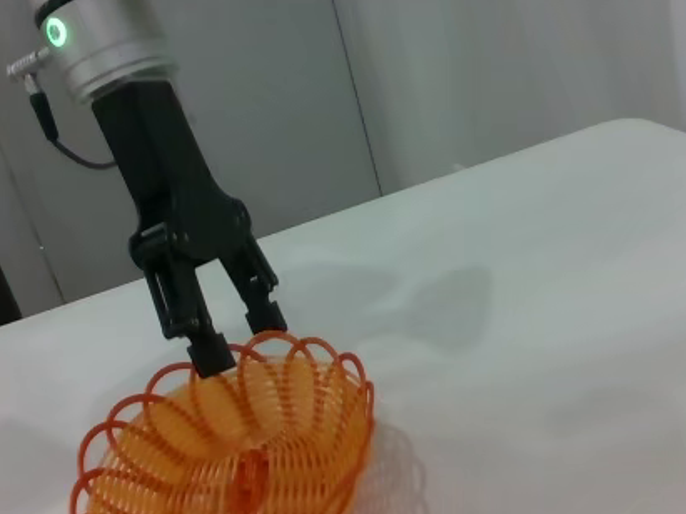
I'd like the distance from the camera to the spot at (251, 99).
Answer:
218.5 centimetres or so.
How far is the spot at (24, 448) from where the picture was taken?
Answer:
Approximately 61.3 centimetres.
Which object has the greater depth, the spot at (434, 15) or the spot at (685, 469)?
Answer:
The spot at (434, 15) is the farther one.
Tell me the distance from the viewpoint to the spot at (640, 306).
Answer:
Close to 61.2 centimetres.
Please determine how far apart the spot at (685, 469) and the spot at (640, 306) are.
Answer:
Straight line: 15.9 centimetres.
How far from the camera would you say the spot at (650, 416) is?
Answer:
Depth: 51.3 centimetres.
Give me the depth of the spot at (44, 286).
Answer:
The spot at (44, 286) sits about 229.7 centimetres away.
